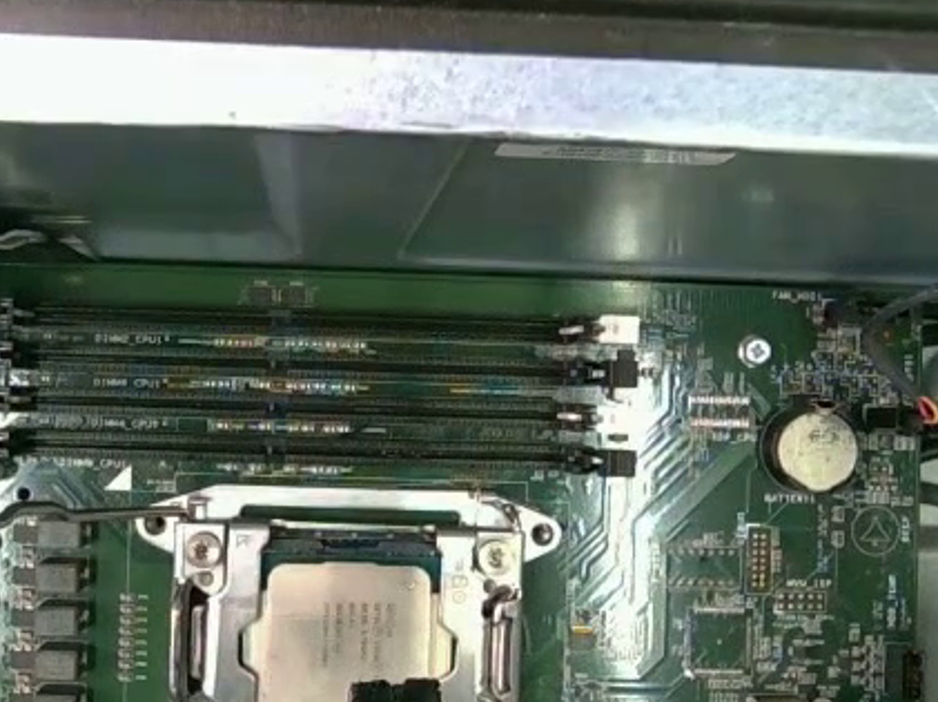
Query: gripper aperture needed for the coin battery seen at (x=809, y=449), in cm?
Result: 2.3 cm
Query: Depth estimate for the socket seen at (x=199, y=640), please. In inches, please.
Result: 8.3 in
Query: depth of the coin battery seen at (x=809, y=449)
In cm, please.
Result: 21.6 cm
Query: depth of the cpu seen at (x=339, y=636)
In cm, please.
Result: 21.0 cm
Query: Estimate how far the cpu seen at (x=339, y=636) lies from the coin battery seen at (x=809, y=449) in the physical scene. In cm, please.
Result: 12.4 cm
